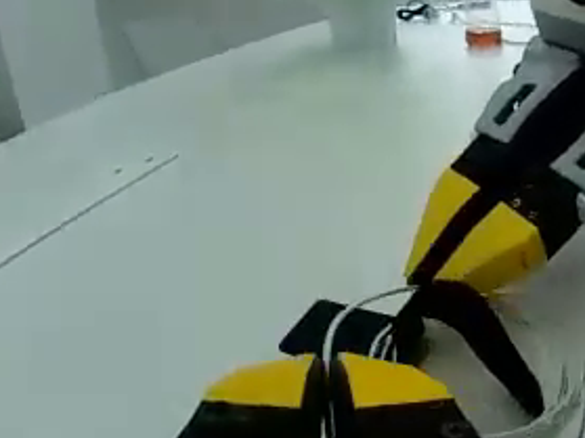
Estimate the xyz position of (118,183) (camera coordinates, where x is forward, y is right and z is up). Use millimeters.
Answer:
(404, -168, 30)

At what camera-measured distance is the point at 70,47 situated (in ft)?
7.196

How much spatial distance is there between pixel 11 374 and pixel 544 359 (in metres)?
0.243

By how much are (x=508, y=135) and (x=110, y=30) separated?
3.630 meters

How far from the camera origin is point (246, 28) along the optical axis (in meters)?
2.487

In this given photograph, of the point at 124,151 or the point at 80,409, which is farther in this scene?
the point at 124,151

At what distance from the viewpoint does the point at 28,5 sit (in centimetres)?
192.3

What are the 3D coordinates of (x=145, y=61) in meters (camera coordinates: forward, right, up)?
(1.216, -0.447, 0.457)

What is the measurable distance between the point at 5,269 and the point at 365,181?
28.2cm

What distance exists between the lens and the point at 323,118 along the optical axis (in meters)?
0.451

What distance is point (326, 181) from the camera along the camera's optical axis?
320mm

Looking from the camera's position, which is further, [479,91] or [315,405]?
[479,91]

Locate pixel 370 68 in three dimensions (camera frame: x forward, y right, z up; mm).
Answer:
(632, 117, 226)

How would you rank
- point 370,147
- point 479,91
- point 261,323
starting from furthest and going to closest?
point 479,91 → point 370,147 → point 261,323

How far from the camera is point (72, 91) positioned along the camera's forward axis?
7.424 ft

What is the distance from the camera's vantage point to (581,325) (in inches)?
5.89

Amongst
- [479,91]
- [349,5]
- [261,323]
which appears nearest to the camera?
[261,323]

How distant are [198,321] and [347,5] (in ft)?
2.297

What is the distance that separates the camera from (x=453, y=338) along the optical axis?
0.546ft

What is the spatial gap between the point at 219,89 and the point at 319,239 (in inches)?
20.72

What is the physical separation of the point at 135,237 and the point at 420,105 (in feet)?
1.000

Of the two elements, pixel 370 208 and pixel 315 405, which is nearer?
pixel 315 405

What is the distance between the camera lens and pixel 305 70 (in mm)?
698
